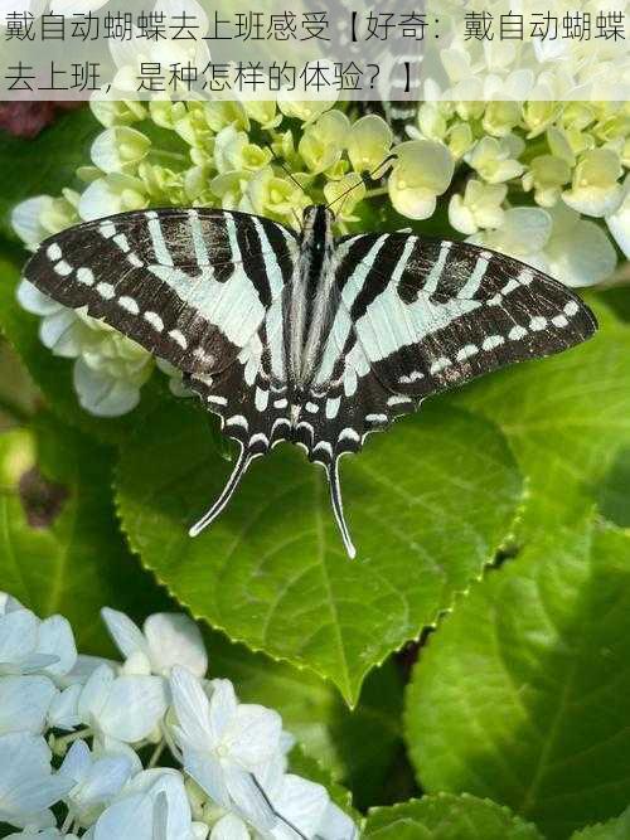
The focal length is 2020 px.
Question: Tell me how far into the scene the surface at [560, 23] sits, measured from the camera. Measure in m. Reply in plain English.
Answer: I'd say 0.290 metres.

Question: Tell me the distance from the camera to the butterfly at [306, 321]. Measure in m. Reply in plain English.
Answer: Estimated at 0.303 metres.

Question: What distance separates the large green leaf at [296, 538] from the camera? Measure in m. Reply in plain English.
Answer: About 0.317 metres.

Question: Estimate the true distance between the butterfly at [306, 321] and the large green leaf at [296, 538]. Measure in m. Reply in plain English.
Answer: Straight line: 0.036 metres.

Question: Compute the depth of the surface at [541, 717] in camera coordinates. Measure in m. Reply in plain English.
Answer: Maybe 0.315 metres.

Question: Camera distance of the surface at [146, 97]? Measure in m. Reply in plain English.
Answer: Maybe 0.301 metres.

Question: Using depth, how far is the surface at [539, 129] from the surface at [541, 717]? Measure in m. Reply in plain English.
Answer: roughly 0.092 metres

